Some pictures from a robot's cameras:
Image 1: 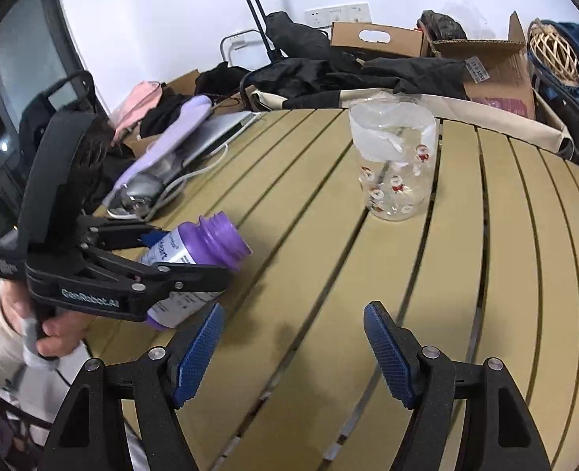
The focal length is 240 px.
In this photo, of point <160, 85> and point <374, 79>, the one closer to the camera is point <374, 79>.
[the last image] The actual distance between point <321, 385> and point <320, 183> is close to 203 mm.
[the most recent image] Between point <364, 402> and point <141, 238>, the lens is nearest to point <364, 402>.
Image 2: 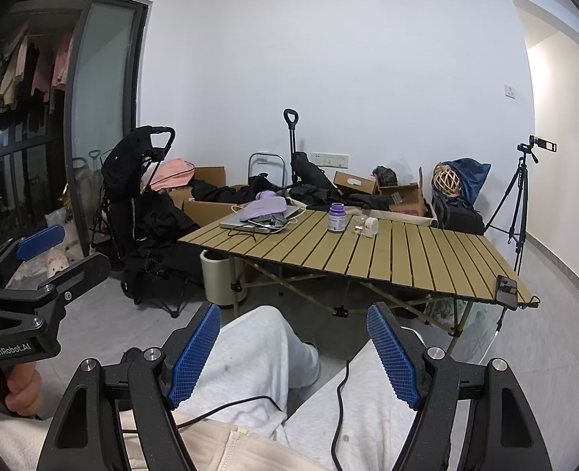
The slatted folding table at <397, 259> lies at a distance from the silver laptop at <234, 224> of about 586 mm.
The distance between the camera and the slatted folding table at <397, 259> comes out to 669 mm.
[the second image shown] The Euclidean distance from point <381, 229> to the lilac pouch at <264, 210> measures 465 mm.
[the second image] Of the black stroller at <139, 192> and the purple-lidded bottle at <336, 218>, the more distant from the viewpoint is the black stroller.
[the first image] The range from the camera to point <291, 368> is 146 mm.
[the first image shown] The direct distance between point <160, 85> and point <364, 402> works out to 1562 mm.
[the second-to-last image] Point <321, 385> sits 134 mm from the camera.
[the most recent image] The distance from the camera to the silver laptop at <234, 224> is 905 mm.
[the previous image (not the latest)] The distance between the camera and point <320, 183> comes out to 266 mm.
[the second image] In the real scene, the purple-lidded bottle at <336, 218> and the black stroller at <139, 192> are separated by 965 mm, point to point.
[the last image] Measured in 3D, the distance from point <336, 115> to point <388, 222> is 792 mm.
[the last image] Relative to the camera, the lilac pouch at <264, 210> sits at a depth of 937 mm.
